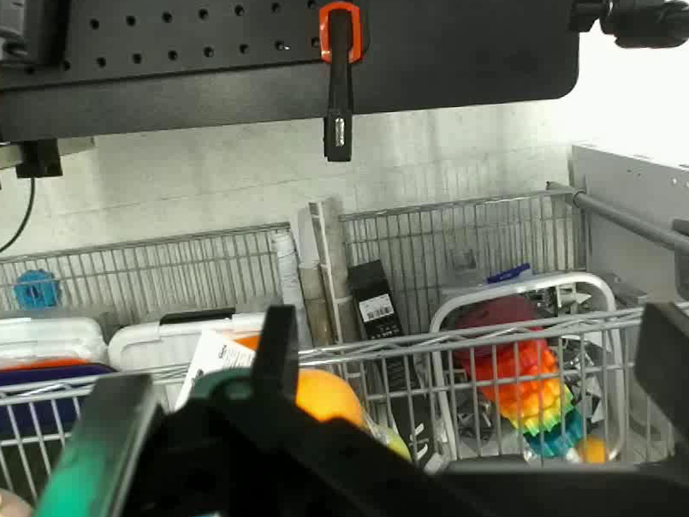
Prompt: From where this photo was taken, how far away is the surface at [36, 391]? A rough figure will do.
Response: 58 centimeters.

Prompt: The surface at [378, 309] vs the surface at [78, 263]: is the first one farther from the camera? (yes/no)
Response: No.

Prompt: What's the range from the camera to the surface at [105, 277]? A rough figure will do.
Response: 125 centimeters.

